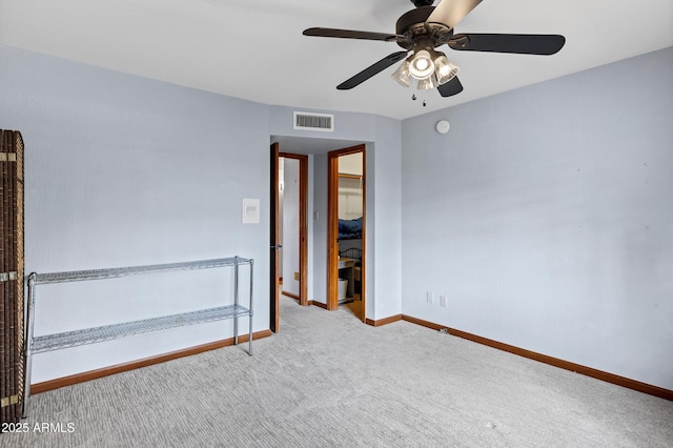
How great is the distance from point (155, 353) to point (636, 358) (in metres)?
3.69

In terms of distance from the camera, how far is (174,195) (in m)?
3.06

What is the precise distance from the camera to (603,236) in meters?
2.71

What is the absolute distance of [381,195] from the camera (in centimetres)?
404

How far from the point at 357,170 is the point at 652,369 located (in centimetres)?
442

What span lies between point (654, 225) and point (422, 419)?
6.81ft

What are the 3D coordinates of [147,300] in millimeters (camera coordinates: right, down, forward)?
(-1551, 627, 2947)

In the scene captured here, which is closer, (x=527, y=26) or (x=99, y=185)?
(x=527, y=26)

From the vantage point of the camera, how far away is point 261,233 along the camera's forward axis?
11.8 ft

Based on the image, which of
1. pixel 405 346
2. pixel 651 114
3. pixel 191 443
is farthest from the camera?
pixel 405 346

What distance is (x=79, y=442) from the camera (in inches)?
77.4

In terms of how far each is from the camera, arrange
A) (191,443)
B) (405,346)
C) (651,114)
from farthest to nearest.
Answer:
(405,346), (651,114), (191,443)

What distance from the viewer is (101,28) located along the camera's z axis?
2.15 metres

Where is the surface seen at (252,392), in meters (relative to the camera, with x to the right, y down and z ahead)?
(-0.58, 1.18, 2.50)

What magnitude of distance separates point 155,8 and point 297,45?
2.71 feet

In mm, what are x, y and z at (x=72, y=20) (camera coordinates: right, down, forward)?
(-1521, -1170, 2062)

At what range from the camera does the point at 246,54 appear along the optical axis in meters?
2.47

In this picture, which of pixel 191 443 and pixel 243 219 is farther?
pixel 243 219

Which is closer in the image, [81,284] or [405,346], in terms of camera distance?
[81,284]

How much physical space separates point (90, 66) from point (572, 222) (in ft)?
12.8

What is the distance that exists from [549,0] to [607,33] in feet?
2.19

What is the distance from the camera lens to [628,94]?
2.59 metres

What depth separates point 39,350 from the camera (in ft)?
7.36
